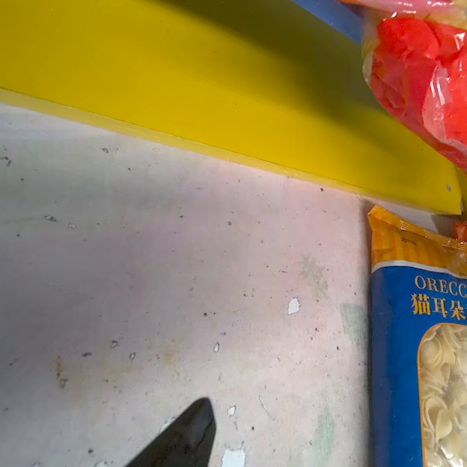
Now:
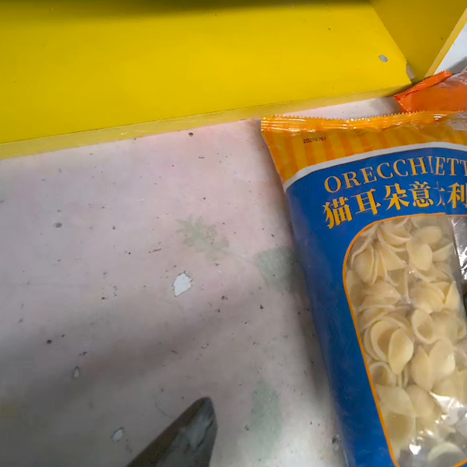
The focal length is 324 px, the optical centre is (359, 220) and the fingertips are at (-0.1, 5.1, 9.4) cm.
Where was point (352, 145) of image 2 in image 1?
[433, 257]
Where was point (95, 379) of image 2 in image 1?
[227, 358]
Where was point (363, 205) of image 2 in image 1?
[437, 307]
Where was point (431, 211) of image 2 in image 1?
out of view
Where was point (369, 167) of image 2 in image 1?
[444, 280]
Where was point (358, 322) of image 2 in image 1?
[420, 392]
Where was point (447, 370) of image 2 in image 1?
[466, 454]
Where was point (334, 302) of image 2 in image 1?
[405, 369]
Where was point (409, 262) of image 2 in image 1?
[457, 362]
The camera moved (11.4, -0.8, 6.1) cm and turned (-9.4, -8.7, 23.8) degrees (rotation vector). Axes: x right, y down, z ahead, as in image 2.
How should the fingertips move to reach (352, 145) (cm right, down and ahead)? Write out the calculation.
In image 1: (433, 257)
Lens distortion: small
Corrected for the turn = (433, 257) rotated by (9.4, 8.7, -23.8) degrees = (484, 160)
Parallax in x = 484 − 352 = 132 px
Pixels from centre = 484 − 359 = 125 px
Depth = (focal length × move right − pixels from centre × move ahead) / parallax = (324 × 11.4 − 125 × 6.1) / 132 = (3693.6 − 762.5) / 132 = 2931.1 / 132 = 22.2 cm
Right of the camera ≈ -0.5 cm
Down from the camera ≈ -4.8 cm
From the fingertips = (right, down, depth) − fingertips = (-0.5, -4.8, 22.2) − (-0.1, 5.1, 9.4) = (-0.4, -9.9, 12.8) cm
Is that point where the fingertips would close? no
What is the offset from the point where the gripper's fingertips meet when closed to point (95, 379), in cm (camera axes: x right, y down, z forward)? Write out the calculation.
In image 1: (227, 358)
Lens distortion: small
Corrected for the turn = (227, 358) rotated by (9.4, 8.7, -23.8) degrees = (336, 324)
Parallax in x = 336 − 95 = 241 px
Pixels from centre = 336 − 359 = -23 px
Depth = (focal length × move right − pixels from centre × move ahead) / parallax = (324 × 11.4 − (-23) × 6.1) / 241 = (3693.6 − (-140.3)) / 241 = 3833.9 / 241 = 15.9 cm
Right of the camera ≈ -13.0 cm
Down from the camera ≈ 7.2 cm
From the fingertips = (right, down, depth) − fingertips = (-13.0, 7.2, 15.9) − (-0.1, 5.1, 9.4) = (-12.9, 2.1, 6.5) cm
Is that point where the fingertips would close? no
